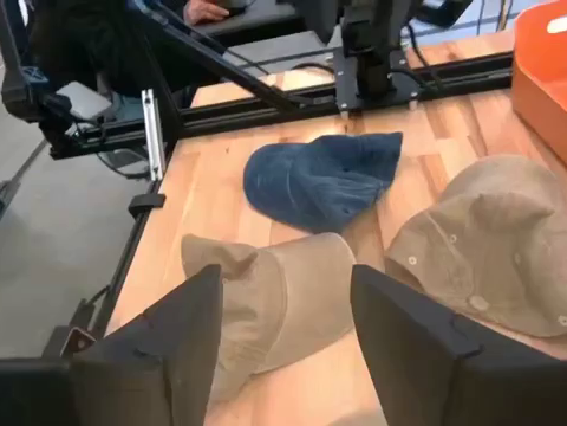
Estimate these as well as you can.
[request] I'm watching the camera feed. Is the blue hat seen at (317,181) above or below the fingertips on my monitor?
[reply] Above.
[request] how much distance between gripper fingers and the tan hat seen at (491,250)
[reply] ~31.3 centimetres.
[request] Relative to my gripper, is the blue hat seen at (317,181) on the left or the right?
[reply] Right.
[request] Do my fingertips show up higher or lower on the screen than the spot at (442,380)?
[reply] Higher.
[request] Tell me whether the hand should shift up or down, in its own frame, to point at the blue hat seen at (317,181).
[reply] Down.
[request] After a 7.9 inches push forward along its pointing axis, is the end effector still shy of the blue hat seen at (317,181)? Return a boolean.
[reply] True
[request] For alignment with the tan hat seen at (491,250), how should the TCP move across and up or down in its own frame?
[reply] Right: 20.4 centimetres / down: 9.5 centimetres.
